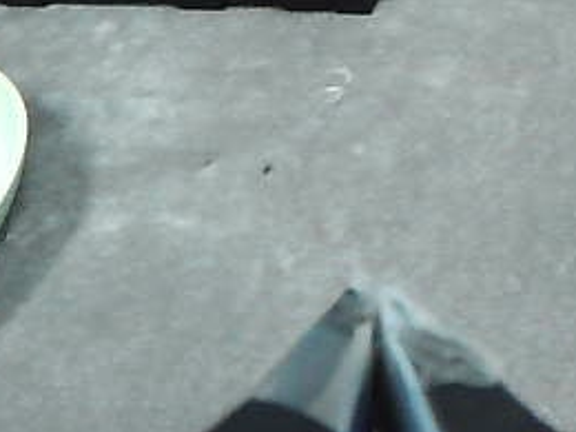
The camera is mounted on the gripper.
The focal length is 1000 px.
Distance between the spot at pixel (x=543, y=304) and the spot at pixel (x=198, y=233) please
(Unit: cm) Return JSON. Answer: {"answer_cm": 11.6}
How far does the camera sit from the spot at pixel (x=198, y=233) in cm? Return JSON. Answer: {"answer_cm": 33.3}
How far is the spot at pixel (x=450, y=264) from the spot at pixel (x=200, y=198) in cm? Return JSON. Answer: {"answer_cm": 9.5}
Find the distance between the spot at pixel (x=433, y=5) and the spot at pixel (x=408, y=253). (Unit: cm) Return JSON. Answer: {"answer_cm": 14.8}
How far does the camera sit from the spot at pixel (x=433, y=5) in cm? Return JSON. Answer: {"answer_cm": 41.1}
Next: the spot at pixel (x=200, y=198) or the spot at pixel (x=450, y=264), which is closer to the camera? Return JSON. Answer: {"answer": "spot at pixel (x=450, y=264)"}
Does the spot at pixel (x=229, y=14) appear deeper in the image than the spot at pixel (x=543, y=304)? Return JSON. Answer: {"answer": true}
